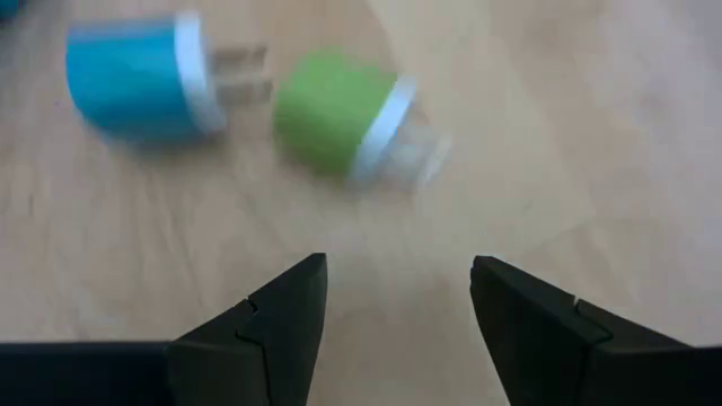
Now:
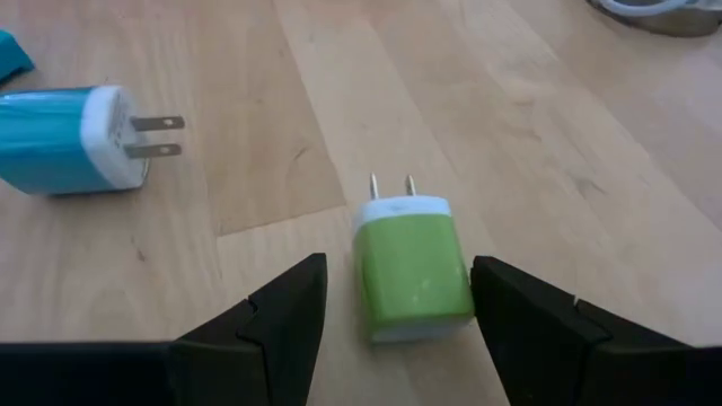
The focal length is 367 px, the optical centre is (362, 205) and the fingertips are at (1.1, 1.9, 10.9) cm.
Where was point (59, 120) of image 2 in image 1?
[152, 65]
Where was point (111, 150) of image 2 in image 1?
[206, 95]
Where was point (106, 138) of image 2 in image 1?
[204, 83]
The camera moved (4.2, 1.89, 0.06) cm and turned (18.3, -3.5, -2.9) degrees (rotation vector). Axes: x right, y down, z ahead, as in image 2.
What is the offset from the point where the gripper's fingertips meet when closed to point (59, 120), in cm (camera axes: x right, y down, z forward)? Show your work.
In image 1: (152, 65)
Lens distortion: small
With the camera's turn undone = (152, 65) rotated by (-18.3, 3.5, 2.9) degrees = (197, 182)
Parallax in x = 197 - 59 = 138 px
Pixels from centre = 197 - 362 = -165 px
Depth = (focal length * move right - pixels from centre * move ahead) / parallax = (367 * 4.2 - (-165) * 0.06) / 138 = (1541.4 - (-9.9)) / 138 = 1551.3 / 138 = 11.2 cm
Right of the camera = (x - centre x) * depth / focal length = (59 - 362) * 11.2 / 367 = -9.2 cm
Down from the camera = (y - centre y) * depth / focal length = (120 - 205) * 11.2 / 367 = -2.6 cm
Offset = (right, down, depth) - fingertips = (-9.2, -2.6, 11.2) - (1.1, 1.9, 10.9) = (-10.3, -4.5, 0.3) cm
If I closed now, would that point be between the fingertips? no
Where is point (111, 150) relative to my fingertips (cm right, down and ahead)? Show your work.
In image 1: (206, 95)
Lens distortion: small
With the camera's turn undone = (206, 95) rotated by (-18.3, 3.5, 2.9) degrees = (241, 210)
Parallax in x = 241 - 111 = 130 px
Pixels from centre = 241 - 362 = -121 px
Depth = (focal length * move right - pixels from centre * move ahead) / parallax = (367 * 4.2 - (-121) * 0.06) / 130 = (1541.4 - (-7.26)) / 130 = 1548.66 / 130 = 11.9 cm
Right of the camera = (x - centre x) * depth / focal length = (111 - 362) * 11.9 / 367 = -8.1 cm
Down from the camera = (y - centre y) * depth / focal length = (150 - 205) * 11.9 / 367 = -1.8 cm
Offset = (right, down, depth) - fingertips = (-8.1, -1.8, 11.9) - (1.1, 1.9, 10.9) = (-9.2, -3.7, 1.0) cm
If I closed now, would that point be between the fingertips? no
